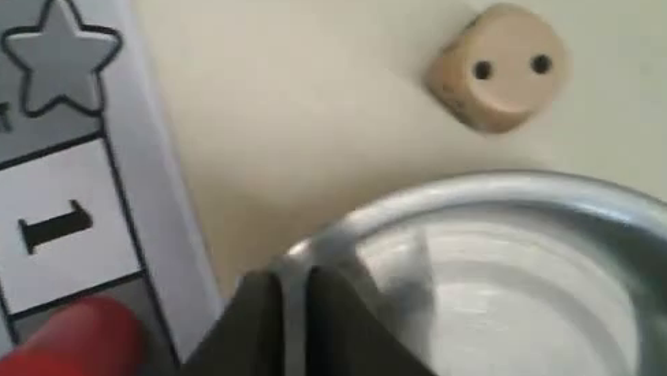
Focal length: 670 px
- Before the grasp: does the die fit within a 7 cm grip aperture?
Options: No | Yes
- Yes
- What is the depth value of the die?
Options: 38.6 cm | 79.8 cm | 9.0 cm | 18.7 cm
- 18.7 cm
